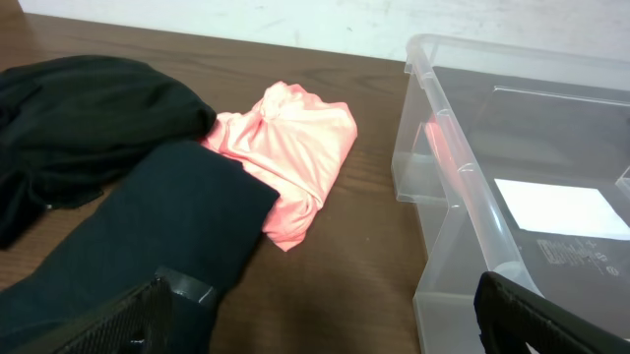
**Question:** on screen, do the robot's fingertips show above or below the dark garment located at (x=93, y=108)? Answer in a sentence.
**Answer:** The robot's fingertips appear below the dark garment located at (x=93, y=108) in the photo.

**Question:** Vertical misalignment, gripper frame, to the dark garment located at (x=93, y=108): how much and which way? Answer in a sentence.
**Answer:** In the gripper frame, the vertical correction needed to align with the dark garment located at (x=93, y=108) is 3mm up.

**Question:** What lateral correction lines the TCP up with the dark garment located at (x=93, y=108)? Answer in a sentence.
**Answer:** The TCP must translate sideways to align with the dark garment located at (x=93, y=108), by 199mm to the left.

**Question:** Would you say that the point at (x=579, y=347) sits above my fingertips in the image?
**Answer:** No.

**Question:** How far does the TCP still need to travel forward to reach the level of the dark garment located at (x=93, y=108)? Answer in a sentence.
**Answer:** The axial distance from the jaws to the dark garment located at (x=93, y=108) is 209mm.

